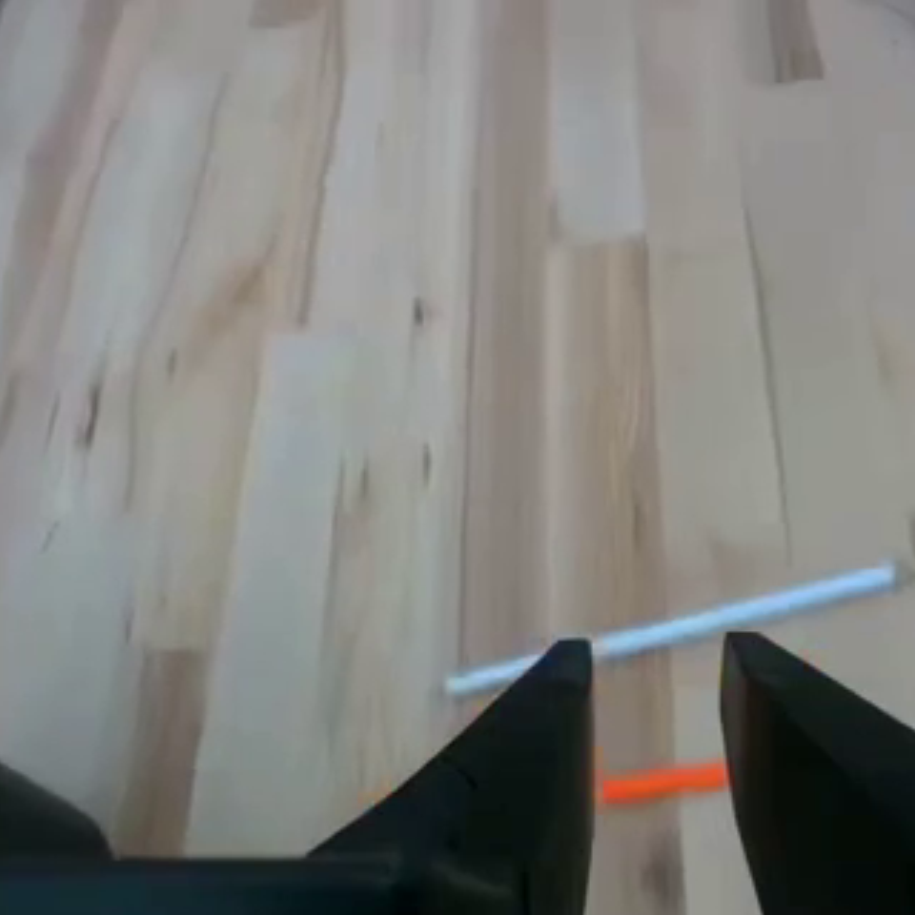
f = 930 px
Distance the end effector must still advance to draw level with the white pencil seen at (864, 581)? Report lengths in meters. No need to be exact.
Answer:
Approximately 0.20 meters.
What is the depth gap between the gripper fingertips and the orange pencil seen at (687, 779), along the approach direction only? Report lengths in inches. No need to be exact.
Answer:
Roughly 6 inches.
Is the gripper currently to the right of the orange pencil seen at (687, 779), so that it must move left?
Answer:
no
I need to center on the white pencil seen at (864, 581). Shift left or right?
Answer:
Right!
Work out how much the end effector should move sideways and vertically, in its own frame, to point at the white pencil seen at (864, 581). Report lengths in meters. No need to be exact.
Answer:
0.09 meters to the right / 0.08 meters down.
